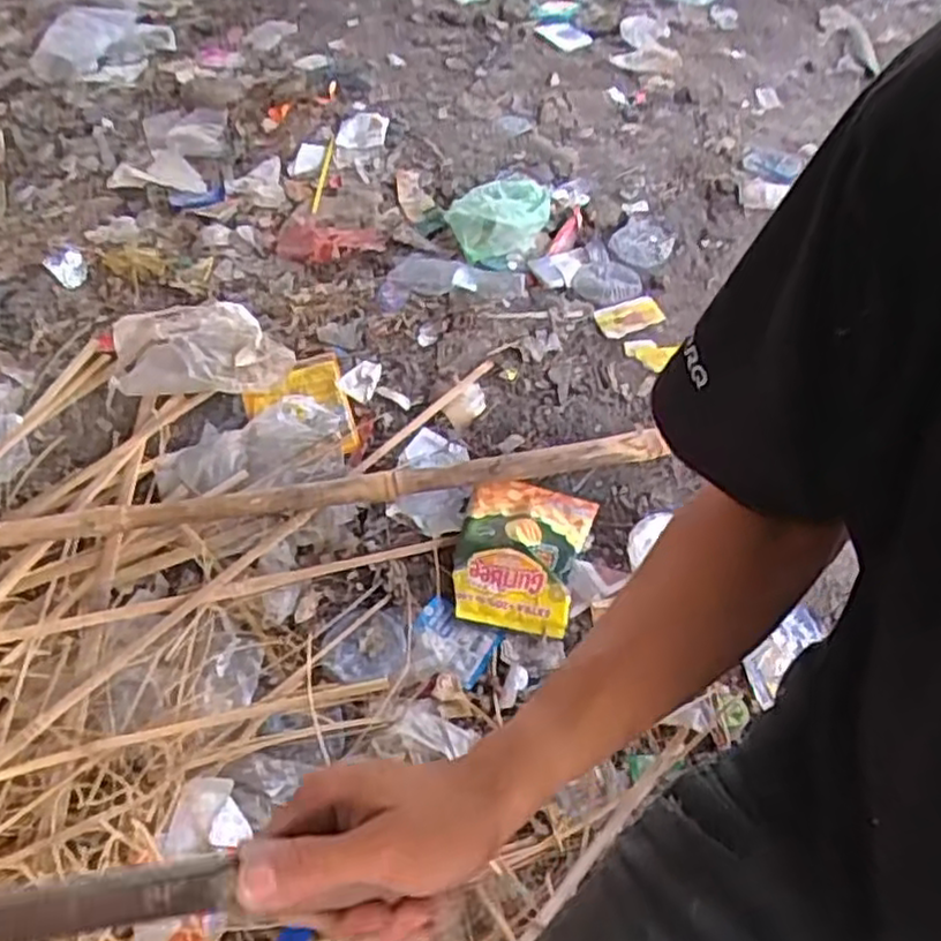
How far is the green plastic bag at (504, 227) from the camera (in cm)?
126.3
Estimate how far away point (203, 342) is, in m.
1.046
